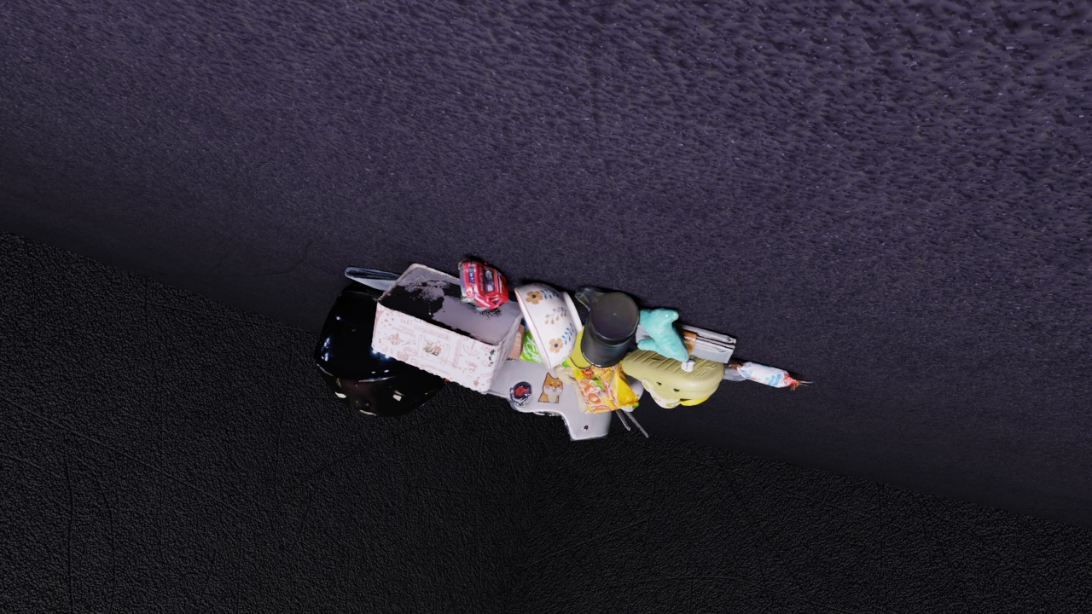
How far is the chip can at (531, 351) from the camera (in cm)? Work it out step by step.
Opposite edges: (507, 358), (589, 364)
Physical span across the view: about 13.6 cm
Span in the image = sqrt((589 - 507)^2 + (364 - 358)^2) = 82 px
Focal length: about 780 px
Depth = focal length * physical span / span in the image = 780 * 13.6 / 82 = 129.4 cm
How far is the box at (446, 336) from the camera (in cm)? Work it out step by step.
Opposite edges: (378, 299), (510, 351)
Physical span across the view: about 20.2 cm
Span in the image = sqrt((510 - 378)^2 + (351 - 299)^2) = 142 px
Depth = focal length * physical span / span in the image = 780 * 20.2 / 142 = 111.0 cm
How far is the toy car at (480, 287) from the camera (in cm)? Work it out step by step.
Opposite edges: (483, 262), (483, 309)
Physical span across the view: about 6.0 cm
Span in the image = 309 - 262 = 47 px
Depth = focal length * physical span / span in the image = 780 * 6.0 / 47 = 99.6 cm
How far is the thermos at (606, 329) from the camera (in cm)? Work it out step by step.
Opposite edges: (609, 291), (609, 366)
Physical span across the view: about 10.1 cm
Span in the image = 366 - 291 = 75 px
Depth = focal length * physical span / span in the image = 780 * 10.1 / 75 = 105.0 cm
